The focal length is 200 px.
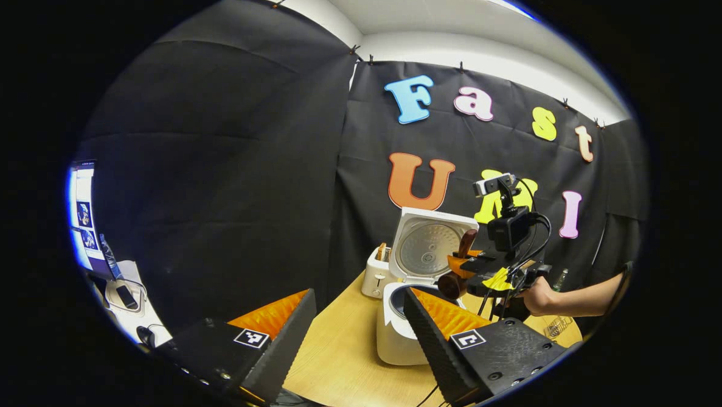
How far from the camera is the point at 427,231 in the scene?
46.7 cm

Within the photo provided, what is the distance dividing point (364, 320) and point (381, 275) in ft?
0.586

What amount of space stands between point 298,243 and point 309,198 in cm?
21.9

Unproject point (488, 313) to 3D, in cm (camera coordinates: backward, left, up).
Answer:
(-50.3, -48.1, -47.1)

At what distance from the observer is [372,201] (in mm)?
908

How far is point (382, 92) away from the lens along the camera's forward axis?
2.898 feet

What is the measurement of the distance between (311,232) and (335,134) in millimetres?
517

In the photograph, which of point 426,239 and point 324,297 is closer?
point 426,239

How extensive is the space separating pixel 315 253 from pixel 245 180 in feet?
1.627

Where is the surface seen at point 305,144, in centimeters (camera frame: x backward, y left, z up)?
(-71.1, 22.1, 26.5)

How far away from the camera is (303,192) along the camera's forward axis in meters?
0.754

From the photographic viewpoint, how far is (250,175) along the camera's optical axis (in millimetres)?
549

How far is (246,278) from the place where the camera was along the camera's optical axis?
0.566 meters

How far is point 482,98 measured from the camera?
28.93 inches

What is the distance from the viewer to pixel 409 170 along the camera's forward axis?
880mm

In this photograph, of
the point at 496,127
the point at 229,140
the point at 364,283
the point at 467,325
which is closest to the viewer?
the point at 467,325

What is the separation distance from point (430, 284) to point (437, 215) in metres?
0.251

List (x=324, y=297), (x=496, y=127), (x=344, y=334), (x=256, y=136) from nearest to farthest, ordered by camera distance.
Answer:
(x=344, y=334), (x=256, y=136), (x=496, y=127), (x=324, y=297)

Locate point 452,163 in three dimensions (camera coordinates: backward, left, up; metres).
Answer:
(-0.831, -0.430, 0.217)

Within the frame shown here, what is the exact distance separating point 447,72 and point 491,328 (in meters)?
1.228

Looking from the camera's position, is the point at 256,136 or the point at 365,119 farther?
the point at 365,119

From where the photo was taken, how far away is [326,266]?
93.7 cm

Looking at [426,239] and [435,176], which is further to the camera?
[435,176]
